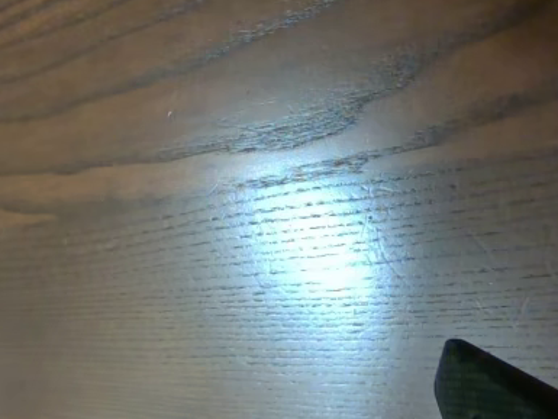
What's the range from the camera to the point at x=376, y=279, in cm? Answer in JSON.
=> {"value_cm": 18.6}
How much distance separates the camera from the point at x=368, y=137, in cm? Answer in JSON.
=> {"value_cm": 15.8}
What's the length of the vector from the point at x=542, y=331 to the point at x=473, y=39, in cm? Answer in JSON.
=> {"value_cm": 10.7}
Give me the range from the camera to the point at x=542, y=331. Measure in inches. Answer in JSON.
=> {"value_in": 7.2}
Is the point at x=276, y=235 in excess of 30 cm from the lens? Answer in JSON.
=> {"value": false}
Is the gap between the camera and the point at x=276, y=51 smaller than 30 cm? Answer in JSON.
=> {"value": true}
